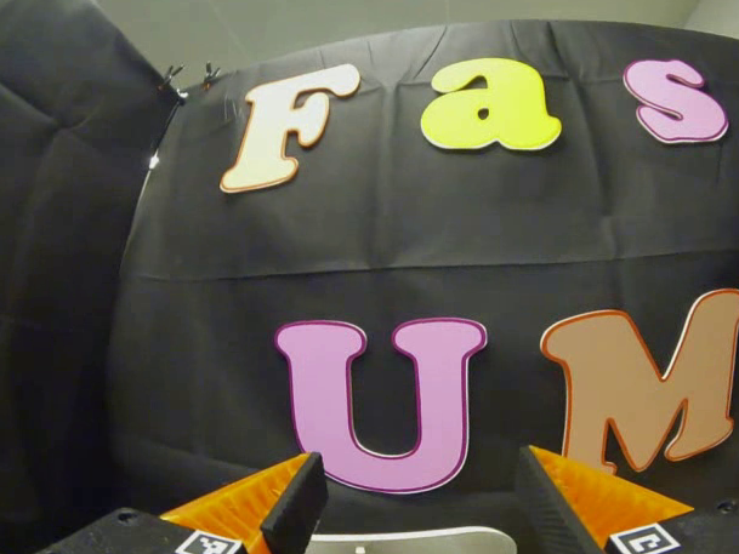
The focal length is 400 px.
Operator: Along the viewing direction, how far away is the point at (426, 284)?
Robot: Around 49.9 cm.
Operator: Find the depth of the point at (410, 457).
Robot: Around 46.1 cm.
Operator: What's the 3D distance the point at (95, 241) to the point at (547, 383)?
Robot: Around 82.8 cm.
